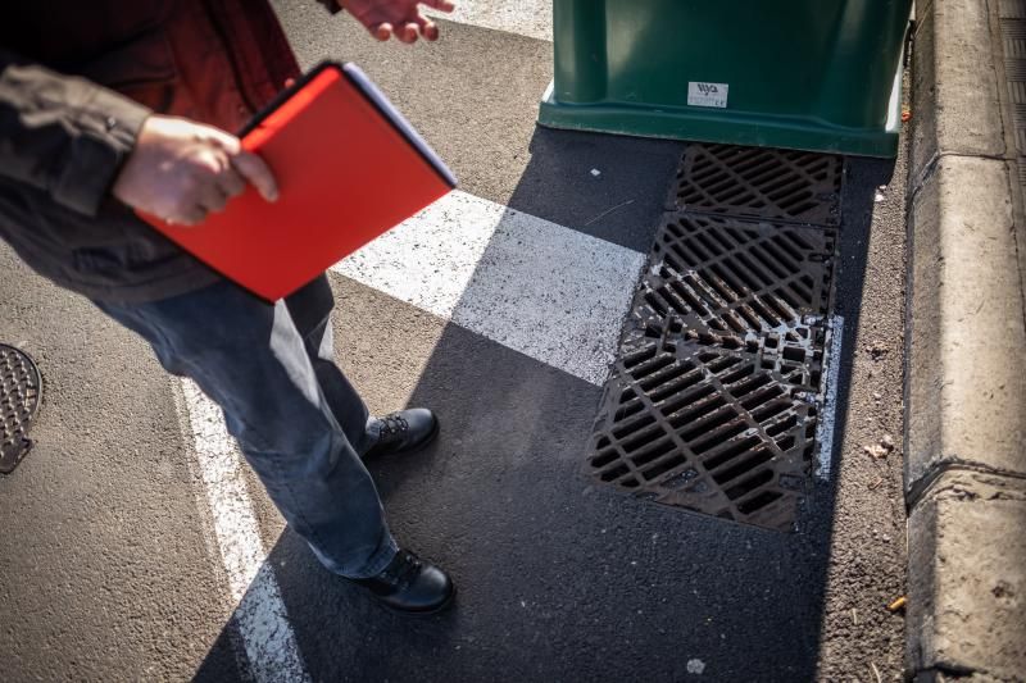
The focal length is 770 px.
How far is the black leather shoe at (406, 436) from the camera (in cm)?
270.9
